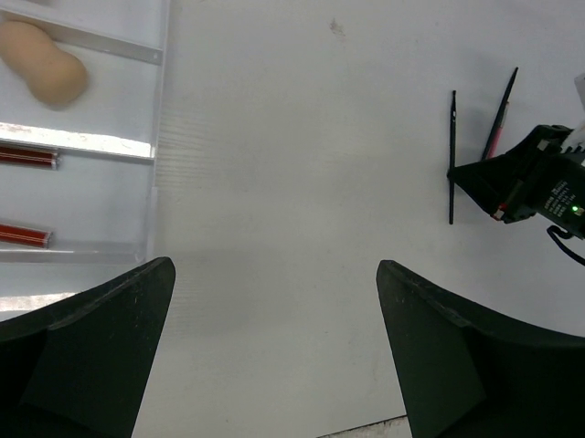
Prompt: Scanning the photo from its left edge to its right, does the centre come after or before the white tray located at x=96, y=201?
A: after
B: before
Response: A

Prompt: After a horizontal flip of this photo, the red lip tube located at x=41, y=241 would be on which side of the gripper: right or left?
A: right
B: left
Response: A

